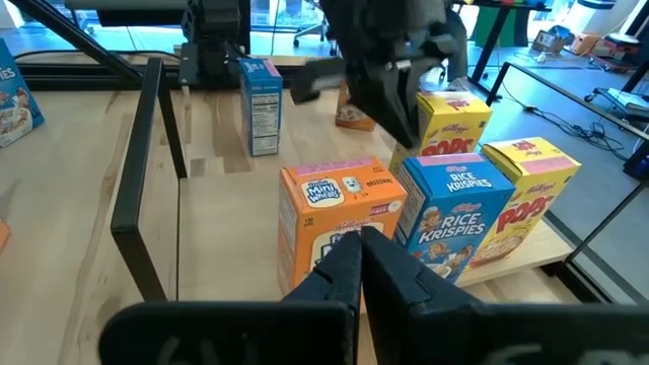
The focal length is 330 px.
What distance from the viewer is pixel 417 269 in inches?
2.91

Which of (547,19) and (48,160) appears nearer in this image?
(48,160)

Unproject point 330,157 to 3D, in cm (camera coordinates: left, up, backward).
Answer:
(0.0, 4.0, -51.5)

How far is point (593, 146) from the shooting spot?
8.520 ft

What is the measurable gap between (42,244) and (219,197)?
18.3 cm

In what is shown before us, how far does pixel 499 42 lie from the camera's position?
393.5cm

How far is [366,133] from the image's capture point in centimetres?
58.6

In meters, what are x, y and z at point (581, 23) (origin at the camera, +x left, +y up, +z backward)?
(-3.262, 2.072, -4.243)

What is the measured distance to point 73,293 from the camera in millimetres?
301

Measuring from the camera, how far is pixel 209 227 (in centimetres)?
32.5

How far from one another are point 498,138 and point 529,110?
790 millimetres

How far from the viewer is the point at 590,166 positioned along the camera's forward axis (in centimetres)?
235.7

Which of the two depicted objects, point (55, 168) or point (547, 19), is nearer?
point (55, 168)

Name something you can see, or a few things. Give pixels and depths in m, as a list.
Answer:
- blue box [445, 207]: 0.223 m
- yellow box [452, 121]: 0.304 m
- orange box [340, 219]: 0.202 m

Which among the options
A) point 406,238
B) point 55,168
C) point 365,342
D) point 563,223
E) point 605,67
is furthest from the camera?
point 605,67

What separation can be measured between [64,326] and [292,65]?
2.044ft

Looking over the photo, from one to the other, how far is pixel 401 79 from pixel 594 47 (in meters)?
5.498

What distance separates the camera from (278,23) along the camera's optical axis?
3.396m
